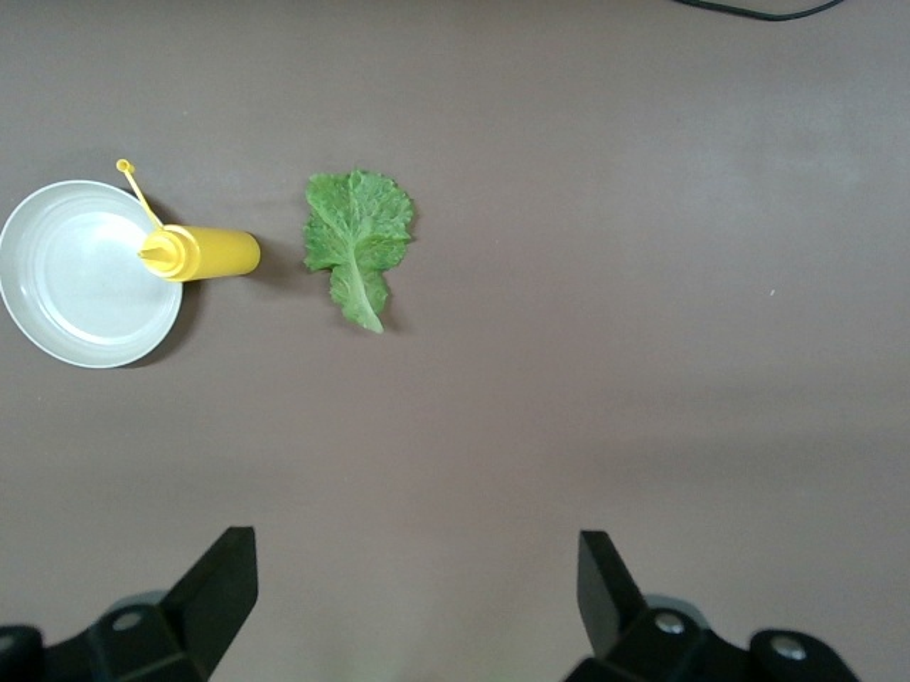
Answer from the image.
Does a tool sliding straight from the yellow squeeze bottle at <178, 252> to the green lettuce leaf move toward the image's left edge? no
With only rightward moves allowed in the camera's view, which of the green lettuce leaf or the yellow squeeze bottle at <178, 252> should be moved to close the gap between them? the yellow squeeze bottle
